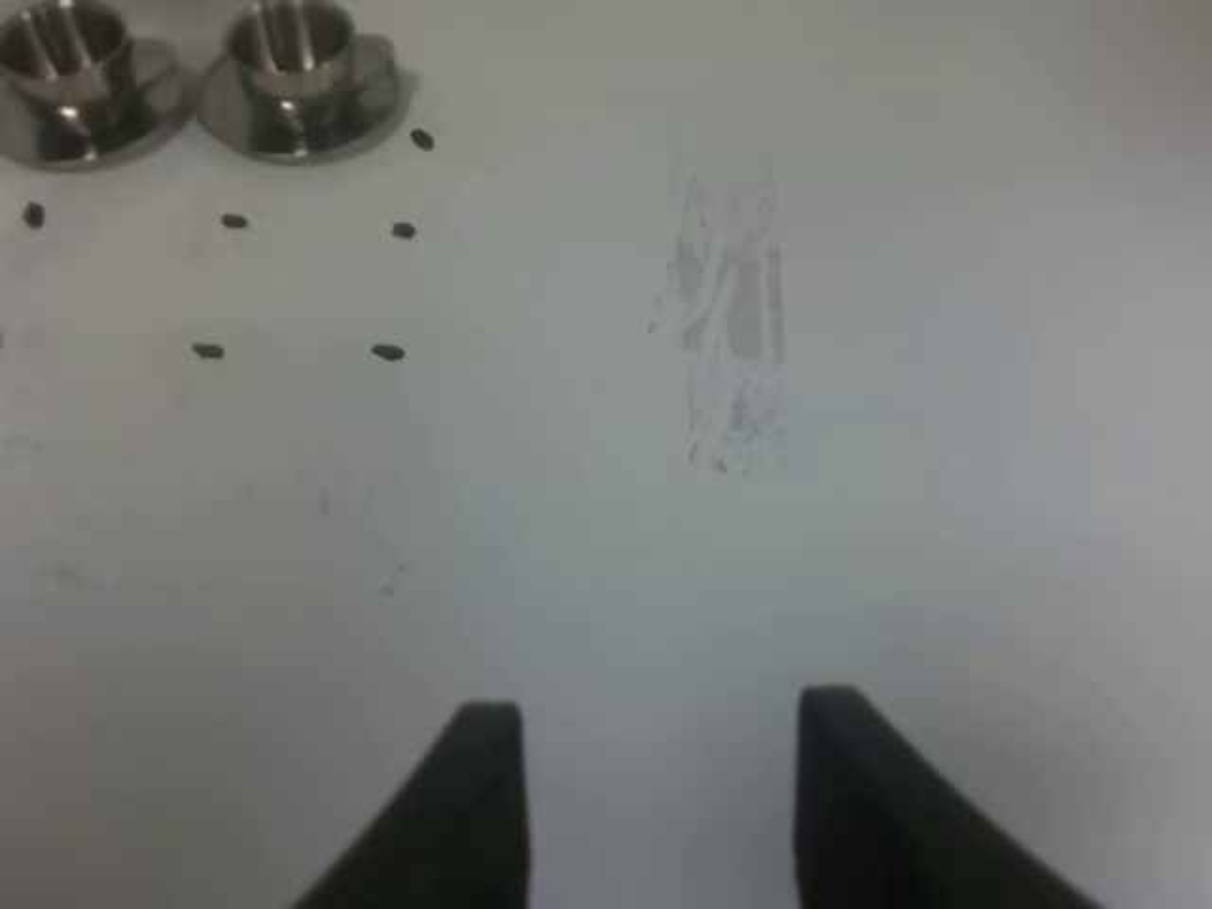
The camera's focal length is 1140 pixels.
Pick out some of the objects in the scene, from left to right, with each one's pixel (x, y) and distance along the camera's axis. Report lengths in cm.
1. metal cup: [71, 61]; 52.7 cm
2. metal saucer: [160, 108]; 53.0 cm
3. metal saucer: [226, 108]; 52.8 cm
4. metal cup: [294, 59]; 53.3 cm

